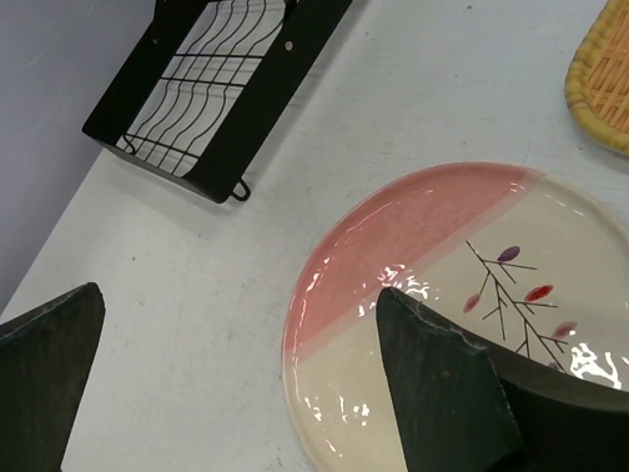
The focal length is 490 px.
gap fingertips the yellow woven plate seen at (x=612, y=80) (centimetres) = 27
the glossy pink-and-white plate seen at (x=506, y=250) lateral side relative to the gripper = right
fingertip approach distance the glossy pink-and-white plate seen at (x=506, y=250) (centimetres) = 9
